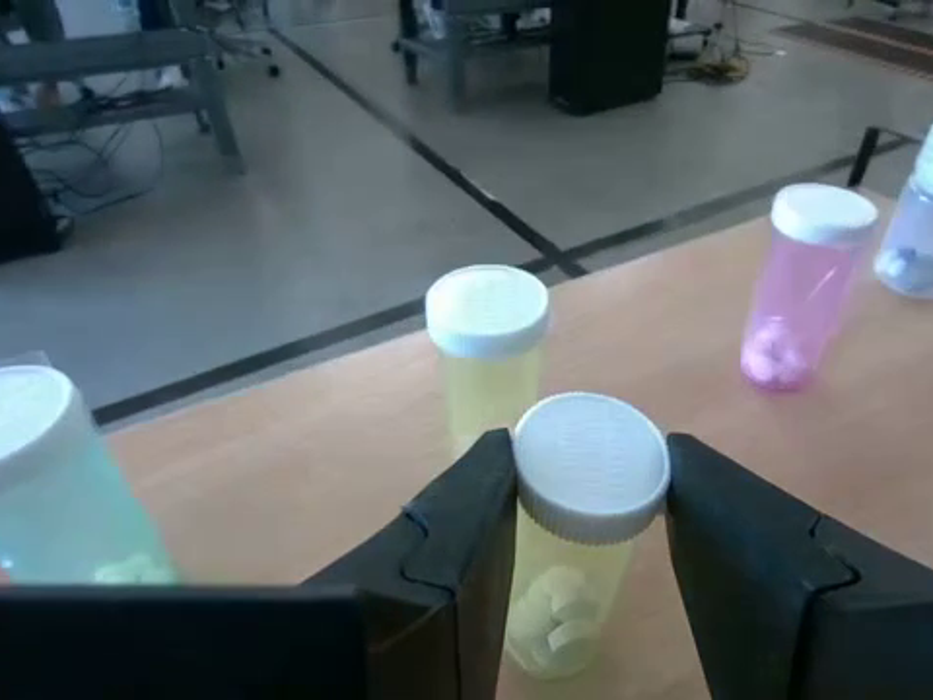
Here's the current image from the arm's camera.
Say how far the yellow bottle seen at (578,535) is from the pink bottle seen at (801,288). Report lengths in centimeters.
11.8 cm

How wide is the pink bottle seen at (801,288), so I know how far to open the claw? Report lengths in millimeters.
25 mm

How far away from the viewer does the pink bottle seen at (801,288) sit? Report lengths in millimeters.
182 mm

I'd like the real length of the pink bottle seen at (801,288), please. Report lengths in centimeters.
6.4 cm

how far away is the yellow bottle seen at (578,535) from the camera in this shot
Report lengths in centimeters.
9.8 cm

